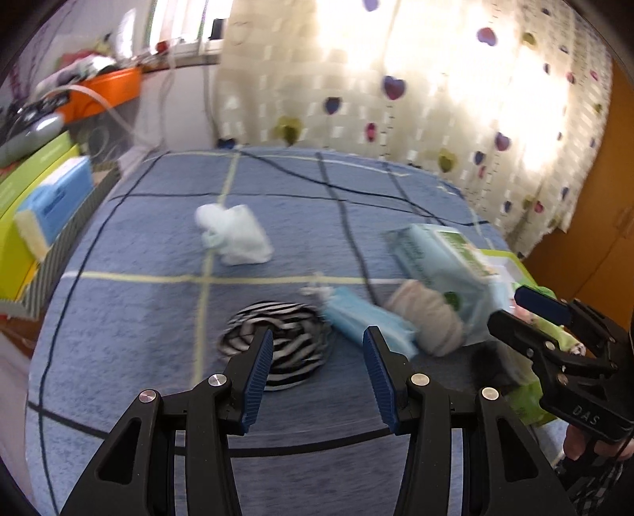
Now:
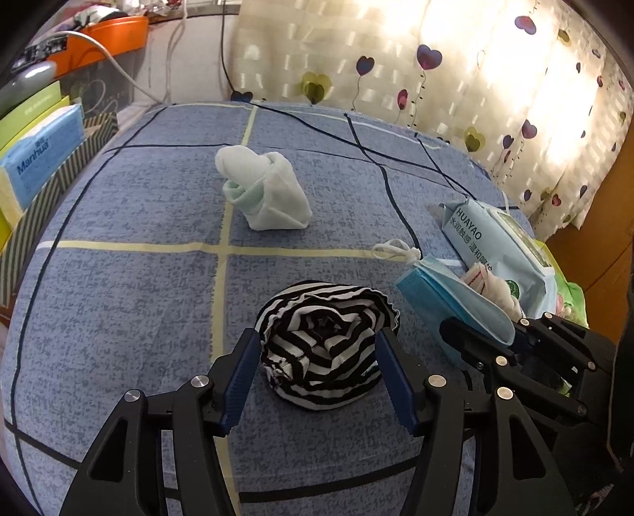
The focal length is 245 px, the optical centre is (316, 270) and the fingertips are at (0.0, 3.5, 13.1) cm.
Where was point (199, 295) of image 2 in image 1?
[188, 312]
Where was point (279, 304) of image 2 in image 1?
[240, 317]
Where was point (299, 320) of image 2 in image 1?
[248, 328]
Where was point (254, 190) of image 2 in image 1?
[225, 237]
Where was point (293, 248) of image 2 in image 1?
[256, 278]
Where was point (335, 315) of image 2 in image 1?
[274, 325]
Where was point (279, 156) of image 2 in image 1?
[244, 208]
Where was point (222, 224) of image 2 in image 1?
[206, 261]
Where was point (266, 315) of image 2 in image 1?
[229, 325]
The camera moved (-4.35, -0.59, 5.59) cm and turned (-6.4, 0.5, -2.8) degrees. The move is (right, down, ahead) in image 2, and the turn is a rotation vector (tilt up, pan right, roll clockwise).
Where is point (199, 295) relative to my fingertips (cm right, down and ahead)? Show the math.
Match in image 1: (188, 312)
Lens distortion: too large to triangulate
Depth by eye ≈ 13.7 cm
Right of the camera ≈ -7.1 cm
Down from the camera ≈ 1.6 cm
From the fingertips = (right, down, depth) - fingertips = (-7.1, 1.6, 13.7) - (0.0, 3.5, 13.1) = (-7.1, -1.9, 0.6) cm
Between the fingers? no
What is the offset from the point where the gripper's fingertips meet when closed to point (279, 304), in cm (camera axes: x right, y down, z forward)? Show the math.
Match in image 1: (240, 317)
Lens distortion: too large to triangulate
Depth by eye ≈ 13.4 cm
Right of the camera = (x - centre x) * depth / focal length = (279 - 316) * 13.4 / 245 = -2.0 cm
Down from the camera = (y - centre y) * depth / focal length = (304 - 270) * 13.4 / 245 = 1.9 cm
From the fingertips = (right, down, depth) - fingertips = (-2.0, 1.9, 13.4) - (0.0, 3.5, 13.1) = (-2.0, -1.6, 0.3) cm
Between the fingers? maybe
